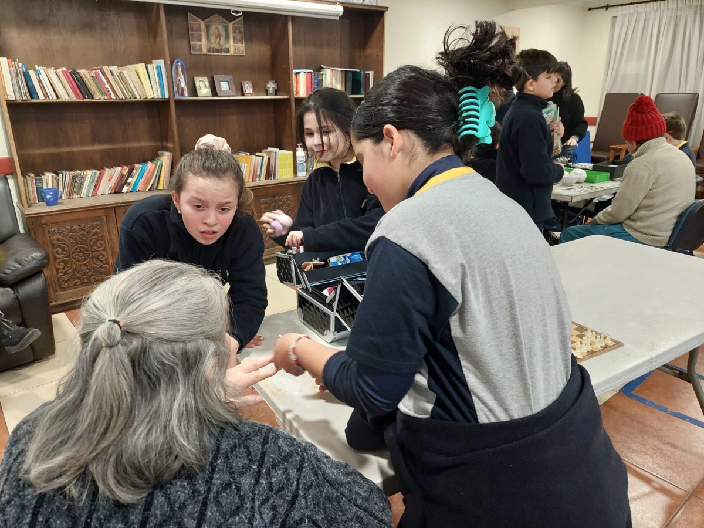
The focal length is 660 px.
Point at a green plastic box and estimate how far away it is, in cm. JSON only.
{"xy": [594, 176], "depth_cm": 410.2}
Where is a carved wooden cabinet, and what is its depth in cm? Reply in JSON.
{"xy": [101, 229], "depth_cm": 366.6}
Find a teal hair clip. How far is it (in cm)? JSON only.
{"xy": [476, 114], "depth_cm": 131.9}
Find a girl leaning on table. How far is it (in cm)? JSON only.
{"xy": [205, 233], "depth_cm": 184.0}
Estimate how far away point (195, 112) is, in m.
4.356
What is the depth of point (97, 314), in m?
1.150
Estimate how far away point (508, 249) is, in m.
1.147
